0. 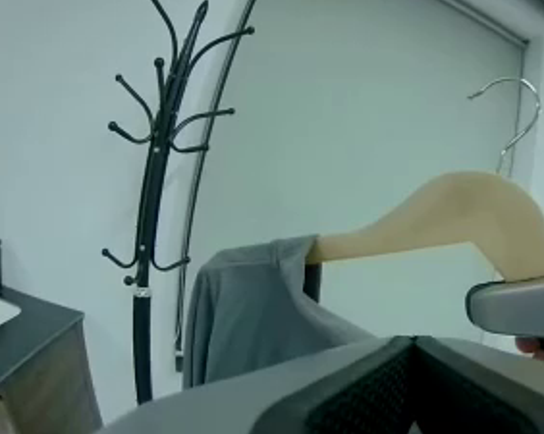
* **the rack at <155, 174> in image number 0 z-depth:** 0.792 metres
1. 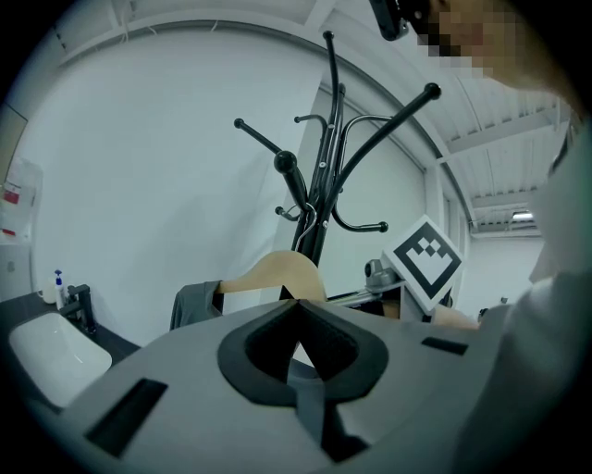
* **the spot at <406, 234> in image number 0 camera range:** 0.159 metres
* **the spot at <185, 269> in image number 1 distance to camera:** 0.389 metres
